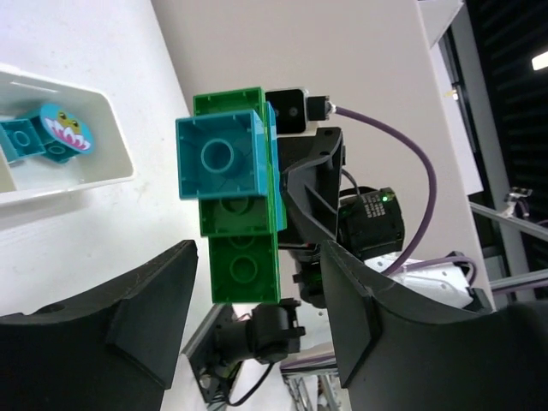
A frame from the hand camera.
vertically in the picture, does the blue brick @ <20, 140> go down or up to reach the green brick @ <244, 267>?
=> Down.
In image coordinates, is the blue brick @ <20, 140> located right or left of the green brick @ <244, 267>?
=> Left.
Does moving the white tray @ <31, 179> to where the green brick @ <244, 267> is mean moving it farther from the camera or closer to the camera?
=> Closer.
